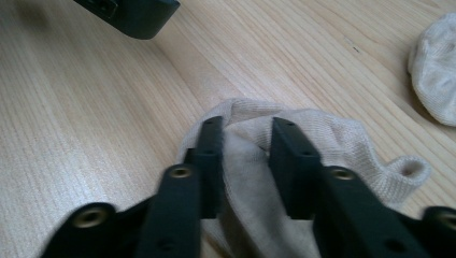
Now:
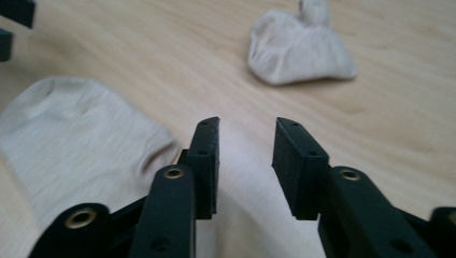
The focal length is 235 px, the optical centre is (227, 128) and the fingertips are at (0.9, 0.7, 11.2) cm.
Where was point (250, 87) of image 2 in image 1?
[406, 118]
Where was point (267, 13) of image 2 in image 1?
[447, 17]
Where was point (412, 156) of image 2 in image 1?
out of view
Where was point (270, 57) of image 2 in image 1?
[452, 85]
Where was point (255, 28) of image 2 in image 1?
[432, 37]
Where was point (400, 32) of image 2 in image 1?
out of view
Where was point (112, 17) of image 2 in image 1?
out of view
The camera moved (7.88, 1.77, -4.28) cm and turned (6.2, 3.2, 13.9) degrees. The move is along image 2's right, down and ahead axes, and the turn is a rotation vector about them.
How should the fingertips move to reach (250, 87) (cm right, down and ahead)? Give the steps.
In image 1: (406, 118)
Lens distortion: small
Corrected for the turn = (406, 118) rotated by (-6.2, -3.2, -13.9) degrees = (381, 104)
Disparity in x = 381 - 250 = 131 px
Pixels from centre = 381 - 227 = 154 px
Depth = (focal length × move right - pixels from centre × move ahead) / disparity = (235 × 7.88 - 154 × (-4.28)) / 131 = (1851.8 - (-659.12)) / 131 = 2510.92 / 131 = 19.2 cm
Right of the camera = (x - centre x) × depth / focal length = (250 - 227) × 19.2 / 235 = 1.9 cm
Down from the camera = (y - centre y) × depth / focal length = (87 - 128) × 19.2 / 235 = -3.3 cm
Offset = (right, down, depth) - fingertips = (1.9, -3.3, 19.2) - (0.9, 0.7, 11.2) = (1.0, -4.0, 8.0) cm
Is that point where the fingertips would close? no
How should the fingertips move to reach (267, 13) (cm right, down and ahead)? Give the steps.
In image 1: (447, 17)
Lens distortion: small
Corrected for the turn = (447, 17) rotated by (-6.2, -3.2, -13.9) degrees = (387, 8)
Disparity in x = 387 - 267 = 120 px
Pixels from centre = 387 - 227 = 160 px
Depth = (focal length × move right - pixels from centre × move ahead) / disparity = (235 × 7.88 - 160 × (-4.28)) / 120 = (1851.8 - (-684.8)) / 120 = 2536.6 / 120 = 21.1 cm
Right of the camera = (x - centre x) × depth / focal length = (267 - 227) × 21.1 / 235 = 3.6 cm
Down from the camera = (y - centre y) × depth / focal length = (13 - 128) × 21.1 / 235 = -10.3 cm
Offset = (right, down, depth) - fingertips = (3.6, -10.3, 21.1) - (0.9, 0.7, 11.2) = (2.7, -11.0, 9.9) cm
Is that point where the fingertips would close? no
